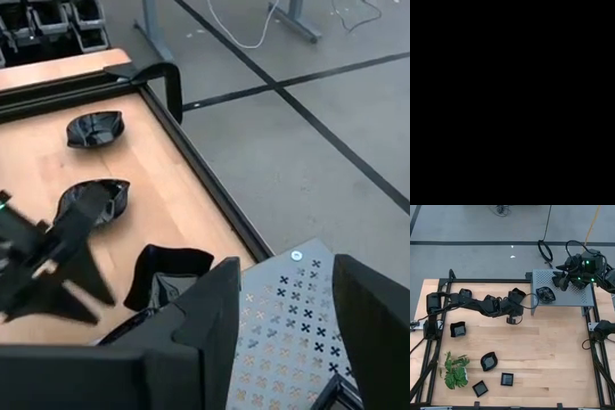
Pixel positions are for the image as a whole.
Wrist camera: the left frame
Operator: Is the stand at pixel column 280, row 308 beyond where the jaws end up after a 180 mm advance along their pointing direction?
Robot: No
